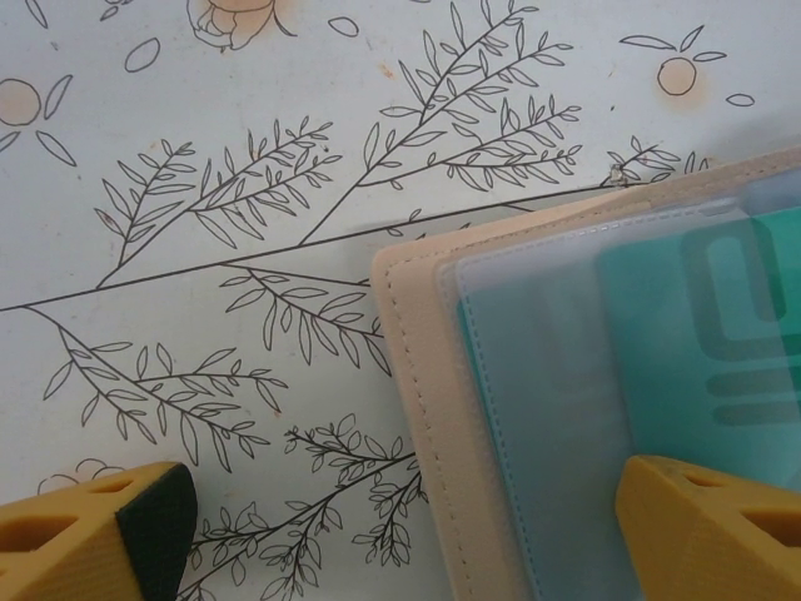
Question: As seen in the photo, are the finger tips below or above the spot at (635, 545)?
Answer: The finger tips appear above the spot at (635, 545) in the photo.

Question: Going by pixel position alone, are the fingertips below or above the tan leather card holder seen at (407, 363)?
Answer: In the image, the fingertips are below the tan leather card holder seen at (407, 363).

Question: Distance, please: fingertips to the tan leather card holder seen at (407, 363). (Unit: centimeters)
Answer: About 2.3 cm straight-line.

